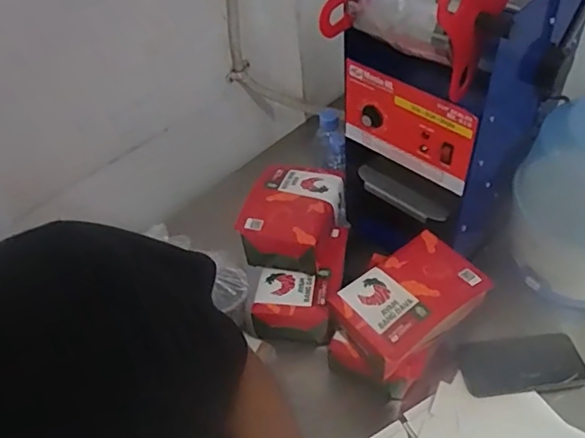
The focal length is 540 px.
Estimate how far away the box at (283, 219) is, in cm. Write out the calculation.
Opposite edges: (236, 220), (343, 219)
True span ≈ 17.0 cm
Span in pixels = √((343 - 236)² + (220 - 219)²) = 107 px
Distance from the camera = focal length × true span / span in pixels = 540 × 17.0 / 107 = 85.8 cm
